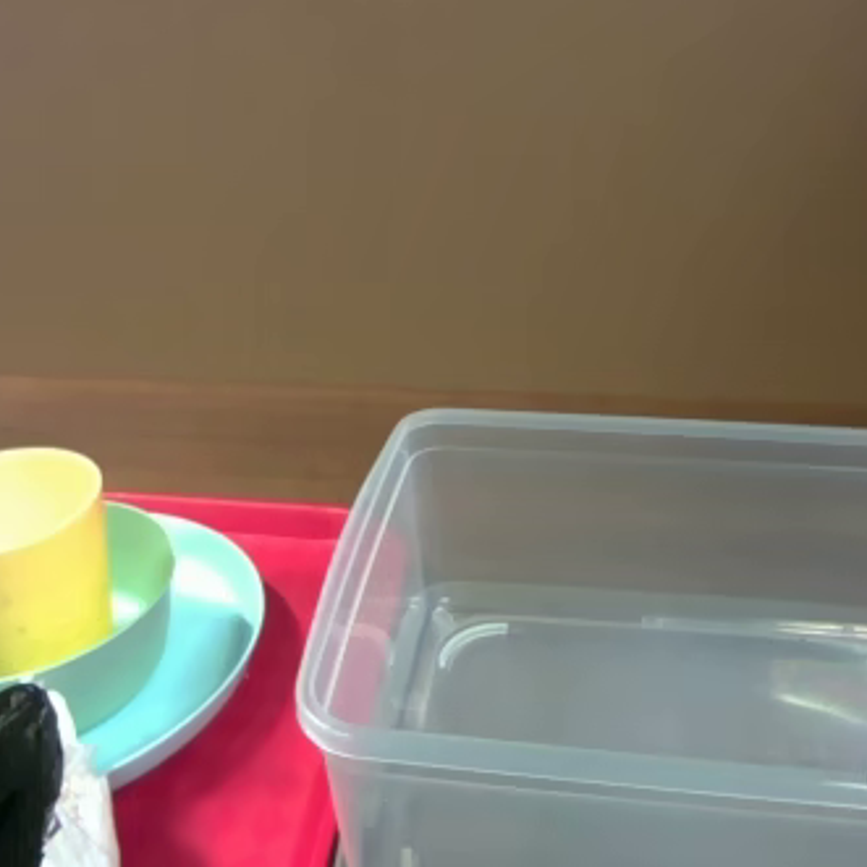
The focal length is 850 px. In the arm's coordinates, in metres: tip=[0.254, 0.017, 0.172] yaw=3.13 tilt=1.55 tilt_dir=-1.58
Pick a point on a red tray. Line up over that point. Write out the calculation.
Red tray: pixel (226, 815)
Where the gripper would land: below the image
Offset right in the image ≈ -0.082 m
Offset up in the image ≈ 0.132 m
Image right, in the arm's axes = (cos(yaw), sin(yaw)) = (cos(3.13), sin(3.13)) = (-1.000, 0.012)
Image up, in the arm's axes = (-sin(yaw), cos(yaw)) = (-0.012, -1.000)
Move = offset right × image right + offset up × image up = -0.082 × (-1.000, 0.012) + 0.132 × (-0.012, -1.000) = (0.080, -0.133) m
Target = tip + move = (0.254, 0.017) + (0.080, -0.133) = (0.334, -0.116) m
Length of the move = √(0.080² + (-0.133)²) = 0.155 m
Lined up before the move (within 0.02 m)? 0.155 ≥ 0.02, so no
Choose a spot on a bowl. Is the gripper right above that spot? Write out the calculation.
Bowl: pixel (98, 679)
Where the gripper would land: below the image
Offset right in the image ≈ -0.133 m
Offset up in the image ≈ 0.163 m
Image right, in the arm's axes = (cos(yaw), sin(yaw)) = (cos(3.13), sin(3.13)) = (-1.000, 0.012)
Image up, in the arm's axes = (-sin(yaw), cos(yaw)) = (-0.012, -1.000)
Move = offset right × image right + offset up × image up = -0.133 × (-1.000, 0.012) + 0.163 × (-0.012, -1.000) = (0.131, -0.165) m
Target = tip + move = (0.254, 0.017) + (0.131, -0.165) = (0.385, -0.148) m
Length of the move = √(0.131² + (-0.165)²) = 0.211 m
Lined up (within 0.02 m)? 0.211 ≥ 0.02, so no
